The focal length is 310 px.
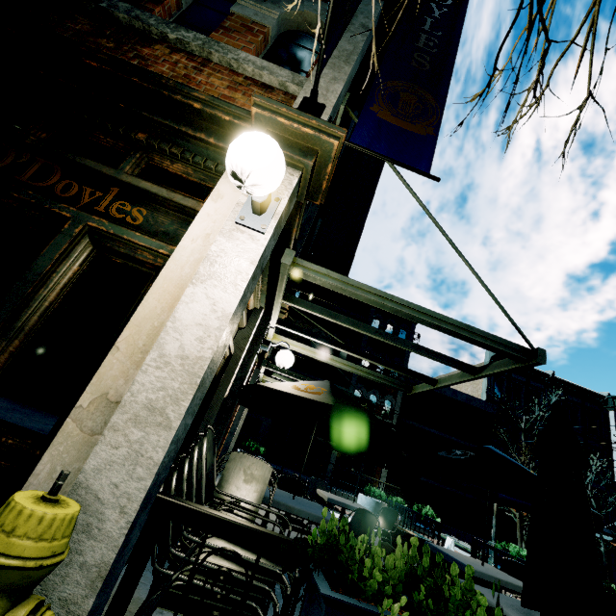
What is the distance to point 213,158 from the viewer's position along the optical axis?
2.42 meters

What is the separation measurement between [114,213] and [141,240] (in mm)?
362

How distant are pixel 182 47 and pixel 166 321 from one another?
2.62 metres

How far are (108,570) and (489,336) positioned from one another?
3569mm

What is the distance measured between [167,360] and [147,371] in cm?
11

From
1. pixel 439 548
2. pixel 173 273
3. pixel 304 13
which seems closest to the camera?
pixel 173 273

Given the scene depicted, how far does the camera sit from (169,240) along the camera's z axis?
2268 millimetres

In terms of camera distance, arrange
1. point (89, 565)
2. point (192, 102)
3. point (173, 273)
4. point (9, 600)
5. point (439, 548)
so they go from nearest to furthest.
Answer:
point (9, 600)
point (89, 565)
point (173, 273)
point (192, 102)
point (439, 548)

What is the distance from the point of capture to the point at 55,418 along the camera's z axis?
9.18 m

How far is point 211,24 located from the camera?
10.7 ft

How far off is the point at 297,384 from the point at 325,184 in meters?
2.83

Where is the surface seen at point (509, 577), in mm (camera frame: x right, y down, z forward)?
(2967, 3972, 4531)

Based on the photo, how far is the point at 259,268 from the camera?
6.72 feet

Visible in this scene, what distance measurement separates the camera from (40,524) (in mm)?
1018

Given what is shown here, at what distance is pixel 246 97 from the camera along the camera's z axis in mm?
2688

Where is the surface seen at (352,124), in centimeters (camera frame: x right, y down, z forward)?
(104, -424, 712)

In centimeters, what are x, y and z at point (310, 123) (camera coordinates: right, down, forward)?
(2, -132, 221)

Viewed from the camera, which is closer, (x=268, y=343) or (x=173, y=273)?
(x=173, y=273)

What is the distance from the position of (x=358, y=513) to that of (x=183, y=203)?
198 inches

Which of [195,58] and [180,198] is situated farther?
[195,58]

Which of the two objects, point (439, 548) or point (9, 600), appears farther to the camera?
point (439, 548)

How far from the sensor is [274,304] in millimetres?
4246

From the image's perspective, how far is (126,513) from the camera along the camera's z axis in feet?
4.39
